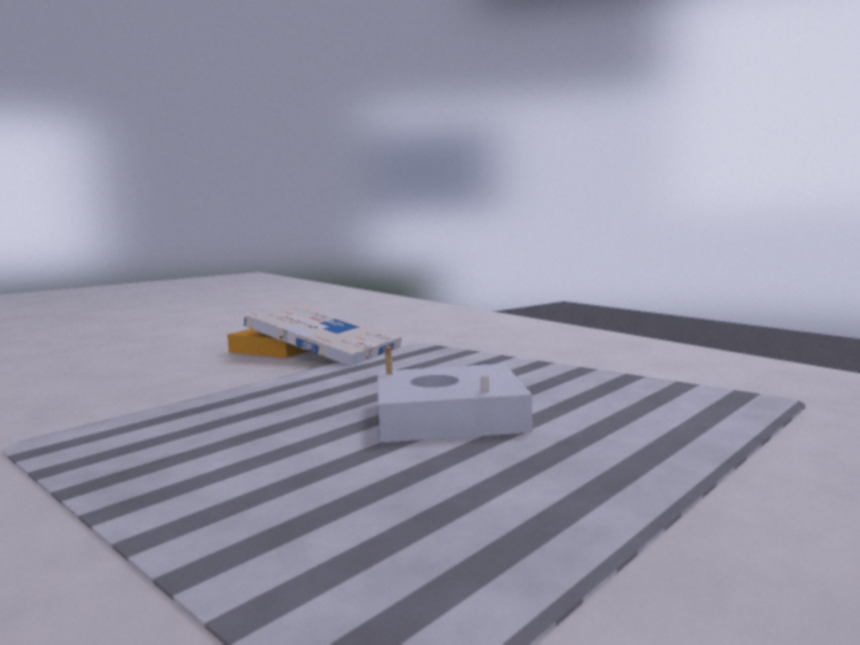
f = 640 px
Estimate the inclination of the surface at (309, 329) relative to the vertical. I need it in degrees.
Approximately 77°
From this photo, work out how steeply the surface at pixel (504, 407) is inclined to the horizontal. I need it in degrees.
Approximately 90°
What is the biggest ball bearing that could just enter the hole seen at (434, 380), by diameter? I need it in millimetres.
Approximately 37 mm
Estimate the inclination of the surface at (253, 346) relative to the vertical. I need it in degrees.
Approximately 0°
